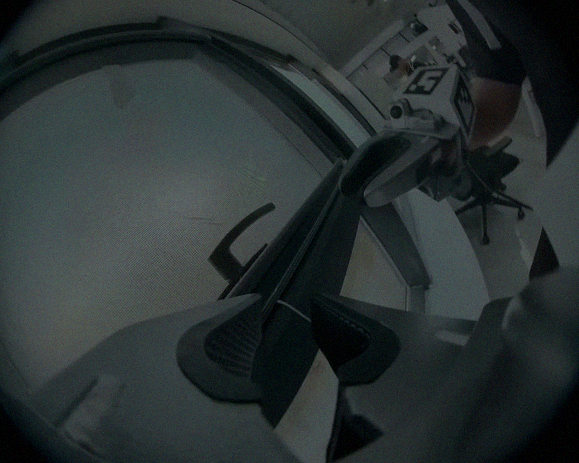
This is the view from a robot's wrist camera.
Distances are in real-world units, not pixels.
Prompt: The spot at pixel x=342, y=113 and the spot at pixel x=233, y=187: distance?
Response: ~184.1 cm

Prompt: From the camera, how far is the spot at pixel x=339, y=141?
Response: About 36.3 cm from the camera.

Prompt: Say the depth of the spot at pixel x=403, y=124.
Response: About 11.9 cm.

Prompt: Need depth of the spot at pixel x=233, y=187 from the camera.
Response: Estimated at 22.0 cm.

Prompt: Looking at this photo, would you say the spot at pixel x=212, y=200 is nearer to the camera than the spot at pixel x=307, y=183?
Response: Yes

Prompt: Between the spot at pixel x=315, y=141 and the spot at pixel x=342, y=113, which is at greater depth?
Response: the spot at pixel x=342, y=113

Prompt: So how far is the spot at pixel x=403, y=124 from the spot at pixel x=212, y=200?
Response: About 26.7 cm apart.

